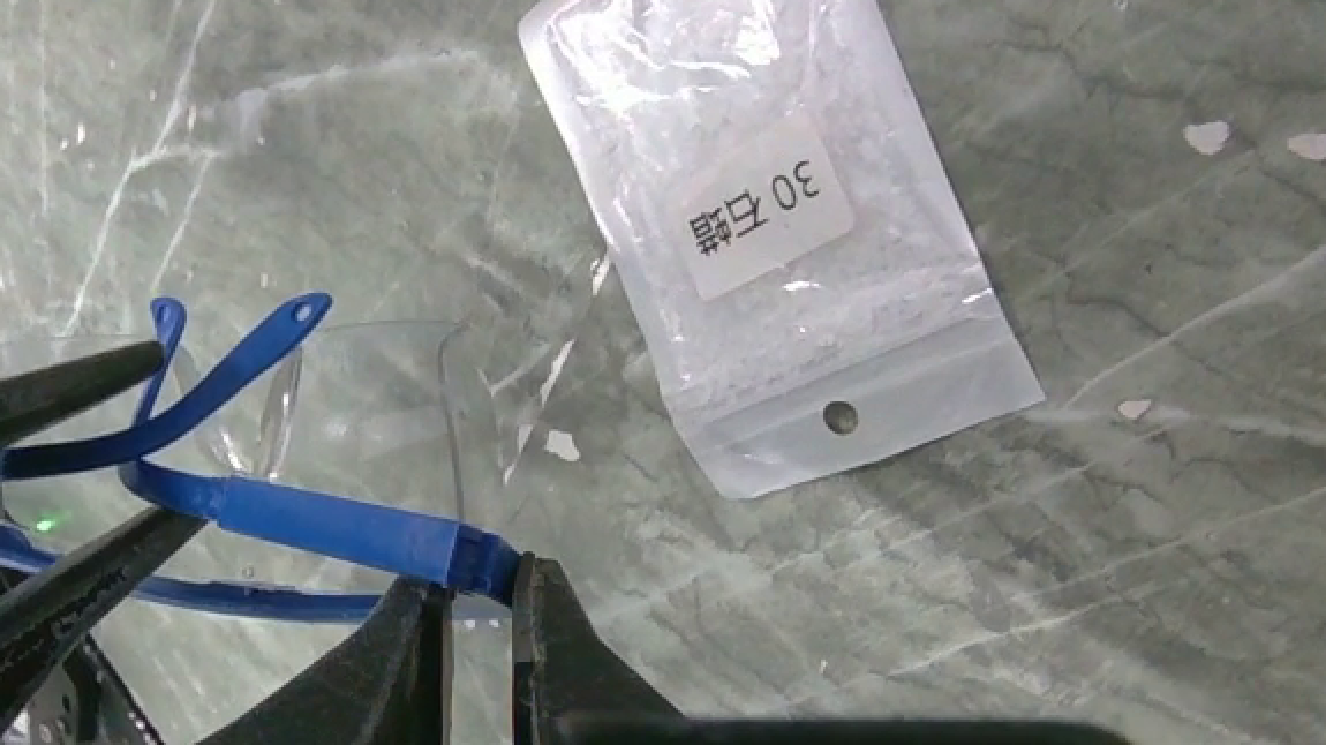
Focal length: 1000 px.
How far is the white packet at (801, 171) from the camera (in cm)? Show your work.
Real span ≈ 5.6 cm
Edge pixels: (614, 250), (920, 122)
Apparent span = √((920 − 614)² + (250 − 122)²) = 332 px
Distance from the camera = focal length × real span ÷ apparent span = 1000 × 5.6 ÷ 332 = 16.9 cm
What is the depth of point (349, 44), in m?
0.219
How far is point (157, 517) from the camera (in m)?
0.154
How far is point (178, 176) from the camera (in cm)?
28.1
